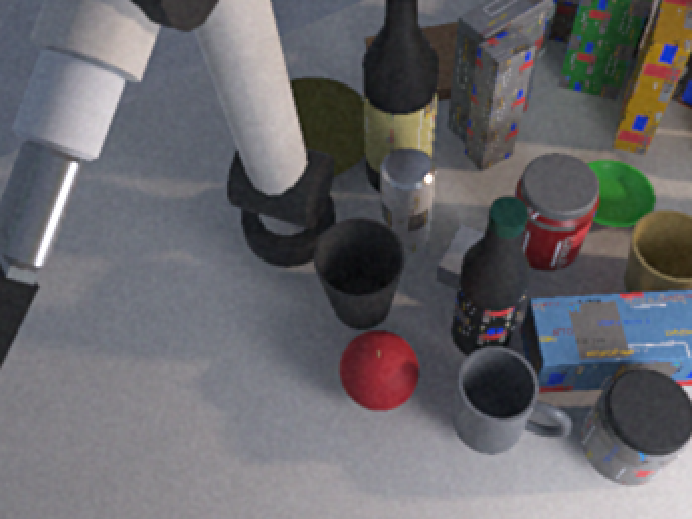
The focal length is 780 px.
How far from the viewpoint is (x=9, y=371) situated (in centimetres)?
82.6

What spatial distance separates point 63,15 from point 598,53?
70.3 cm

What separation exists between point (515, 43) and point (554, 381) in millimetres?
332

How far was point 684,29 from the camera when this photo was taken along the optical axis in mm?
794

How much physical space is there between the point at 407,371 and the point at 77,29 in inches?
18.39

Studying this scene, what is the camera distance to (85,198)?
36.71 inches

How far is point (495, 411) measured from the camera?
784 mm

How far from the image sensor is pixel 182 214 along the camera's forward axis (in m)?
0.915

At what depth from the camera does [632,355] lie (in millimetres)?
733

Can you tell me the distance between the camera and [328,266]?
81.0 cm

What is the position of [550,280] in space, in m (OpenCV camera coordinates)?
(0.216, 0.021, 0.855)

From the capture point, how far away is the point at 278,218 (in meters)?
0.806

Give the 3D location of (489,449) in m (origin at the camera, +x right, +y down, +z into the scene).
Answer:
(0.132, 0.174, 0.756)

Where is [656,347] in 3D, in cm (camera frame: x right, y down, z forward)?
(27.9, 7.7, 73.6)

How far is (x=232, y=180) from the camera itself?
0.790 metres
